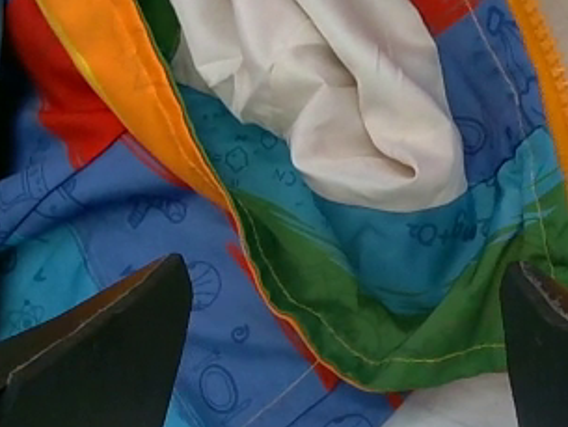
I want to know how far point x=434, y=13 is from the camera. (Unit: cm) 18.8 centimetres
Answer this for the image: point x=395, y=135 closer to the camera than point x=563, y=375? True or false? false
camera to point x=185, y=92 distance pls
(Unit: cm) 25.2 centimetres
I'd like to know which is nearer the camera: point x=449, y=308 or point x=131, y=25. point x=449, y=308
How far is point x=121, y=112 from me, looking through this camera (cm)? 23.9 centimetres
